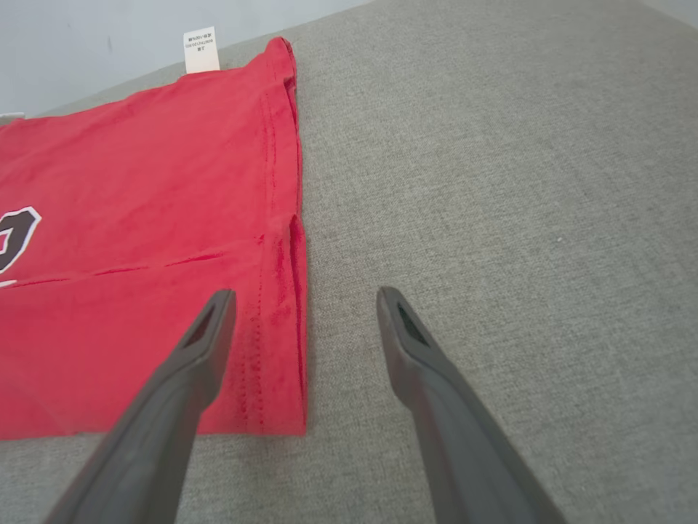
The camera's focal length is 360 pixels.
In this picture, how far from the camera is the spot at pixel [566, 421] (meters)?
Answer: Approx. 0.107 meters
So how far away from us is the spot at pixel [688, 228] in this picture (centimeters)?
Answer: Approx. 13.7 centimeters
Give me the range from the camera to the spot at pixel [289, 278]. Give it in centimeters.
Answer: Approx. 13.9 centimeters
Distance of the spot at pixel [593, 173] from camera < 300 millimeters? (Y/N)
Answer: Y
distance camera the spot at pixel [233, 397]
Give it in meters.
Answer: Approx. 0.117 meters
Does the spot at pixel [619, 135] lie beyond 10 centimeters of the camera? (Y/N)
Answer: Y
